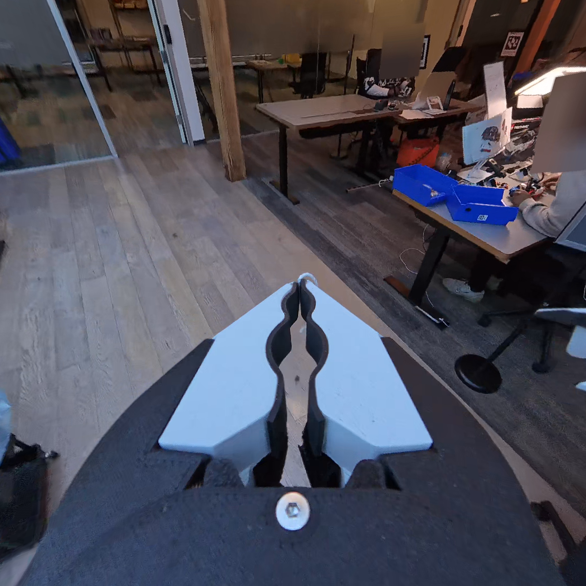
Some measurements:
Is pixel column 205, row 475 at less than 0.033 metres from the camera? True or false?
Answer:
false
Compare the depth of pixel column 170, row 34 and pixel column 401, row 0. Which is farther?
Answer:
pixel column 401, row 0
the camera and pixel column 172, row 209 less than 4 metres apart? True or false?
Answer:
true
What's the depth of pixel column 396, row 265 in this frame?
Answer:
2.3 metres
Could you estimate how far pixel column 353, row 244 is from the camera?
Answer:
2.5 metres
